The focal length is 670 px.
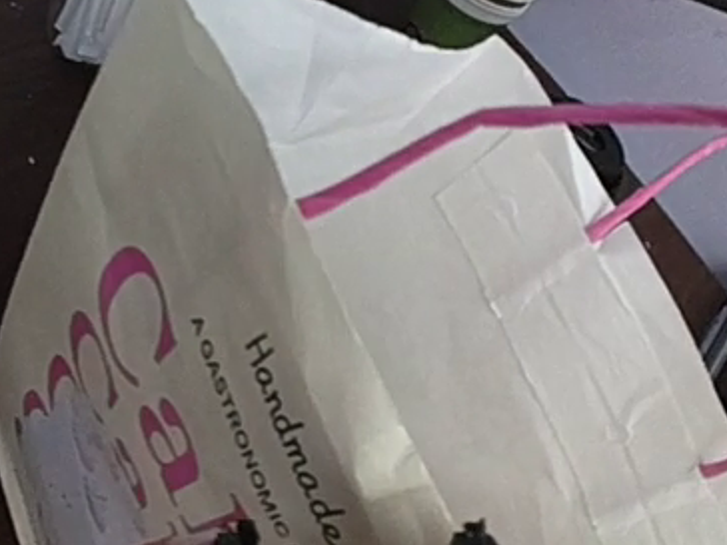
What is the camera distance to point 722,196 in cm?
65.4

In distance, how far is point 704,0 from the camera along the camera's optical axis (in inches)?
10.23

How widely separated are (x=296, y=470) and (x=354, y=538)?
15 millimetres

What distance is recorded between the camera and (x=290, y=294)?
102 millimetres

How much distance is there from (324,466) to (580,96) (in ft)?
2.338

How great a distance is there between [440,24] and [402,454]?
0.479 meters

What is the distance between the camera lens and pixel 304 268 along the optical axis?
101 mm

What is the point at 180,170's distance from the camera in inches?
4.82

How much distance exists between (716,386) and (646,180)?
24.1 centimetres

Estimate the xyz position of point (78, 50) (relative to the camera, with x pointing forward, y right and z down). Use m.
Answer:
(0.413, -0.195, -0.149)

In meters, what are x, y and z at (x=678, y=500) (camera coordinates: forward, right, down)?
(0.215, 0.112, 0.083)

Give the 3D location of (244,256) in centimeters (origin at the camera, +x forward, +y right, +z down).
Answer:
(10.9, -1.9, -0.3)

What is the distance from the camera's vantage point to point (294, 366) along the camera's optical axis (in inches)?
4.03

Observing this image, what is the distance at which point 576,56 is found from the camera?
0.706m

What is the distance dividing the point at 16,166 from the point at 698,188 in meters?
0.654

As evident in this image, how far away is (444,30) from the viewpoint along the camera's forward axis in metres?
0.516

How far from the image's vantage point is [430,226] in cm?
20.7
